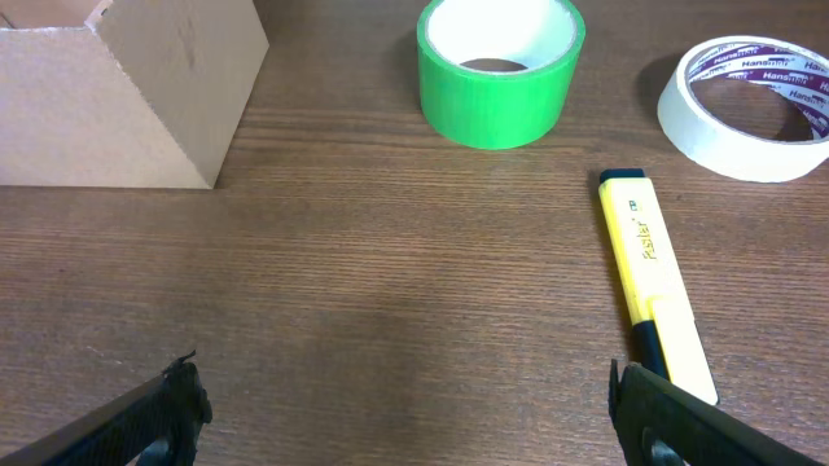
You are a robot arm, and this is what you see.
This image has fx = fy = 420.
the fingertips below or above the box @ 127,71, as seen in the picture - Below
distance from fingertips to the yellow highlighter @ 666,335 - 13.0 cm
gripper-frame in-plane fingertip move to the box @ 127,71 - Left 11.8 cm, up 6.0 cm
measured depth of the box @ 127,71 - 17.3 cm
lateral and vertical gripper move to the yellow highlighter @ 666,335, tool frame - Right 10.4 cm, down 3.9 cm
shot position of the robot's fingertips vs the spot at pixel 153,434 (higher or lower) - Higher
